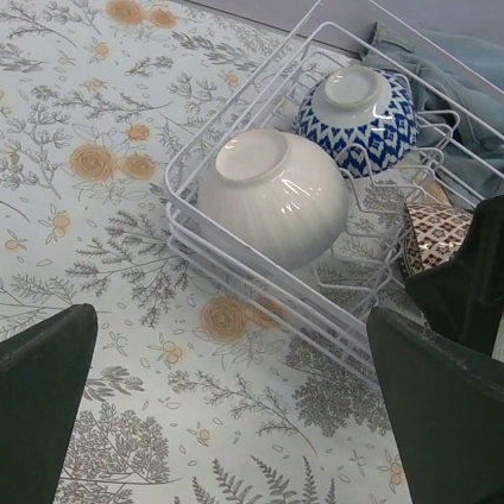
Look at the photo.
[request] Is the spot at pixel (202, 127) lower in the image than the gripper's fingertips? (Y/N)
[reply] N
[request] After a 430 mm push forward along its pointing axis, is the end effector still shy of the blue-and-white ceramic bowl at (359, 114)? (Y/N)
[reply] N
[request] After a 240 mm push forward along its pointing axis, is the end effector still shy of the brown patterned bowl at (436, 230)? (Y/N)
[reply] N
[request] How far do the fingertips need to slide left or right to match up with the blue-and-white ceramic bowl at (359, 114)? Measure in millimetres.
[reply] right by 105
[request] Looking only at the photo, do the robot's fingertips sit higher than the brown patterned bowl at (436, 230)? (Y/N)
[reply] N
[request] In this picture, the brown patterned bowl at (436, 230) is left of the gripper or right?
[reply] right
